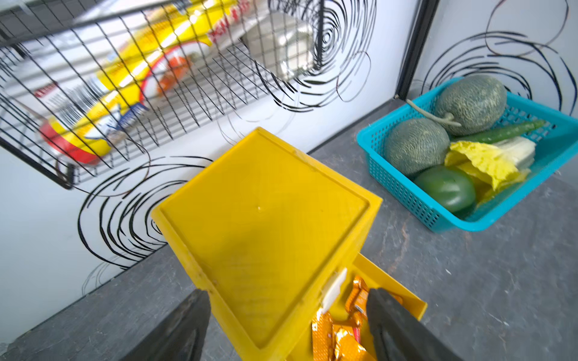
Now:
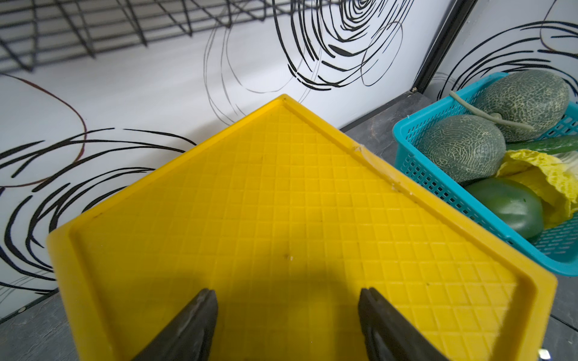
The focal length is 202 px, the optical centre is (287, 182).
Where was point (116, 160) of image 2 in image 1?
[167, 176]
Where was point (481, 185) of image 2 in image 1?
[427, 172]
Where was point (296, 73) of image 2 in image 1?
[281, 104]
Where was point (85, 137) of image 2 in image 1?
[149, 164]
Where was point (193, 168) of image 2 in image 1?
[208, 174]
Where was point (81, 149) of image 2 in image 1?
[147, 171]
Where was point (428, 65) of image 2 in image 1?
[404, 75]
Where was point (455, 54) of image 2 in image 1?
[424, 64]
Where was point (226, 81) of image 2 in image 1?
[231, 119]
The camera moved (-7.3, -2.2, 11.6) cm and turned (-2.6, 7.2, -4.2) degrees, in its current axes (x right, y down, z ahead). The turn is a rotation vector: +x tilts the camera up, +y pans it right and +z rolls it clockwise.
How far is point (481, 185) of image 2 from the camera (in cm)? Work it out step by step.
In image 1: (427, 172)
Lens distortion: small
With the camera's turn undone = (427, 172) rotated by (2.6, -7.2, 4.2) degrees = (393, 173)
Shift in x = 393 − 481 = -88 px
Pixels from centre = 393 − 287 = 106 px
Depth = (focal length × move right − pixels from centre × move ahead) / shift = (202 × (-7.3) − 106 × 11.6) / (-88) = (-1474.6 − 1229.6) / (-88) = -2704.2 / (-88) = 30.7 cm
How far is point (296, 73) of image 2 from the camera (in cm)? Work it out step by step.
In image 1: (281, 104)
Lens distortion: small, but non-square pixels can throw off triangulation
Estimated depth ≈ 34.0 cm
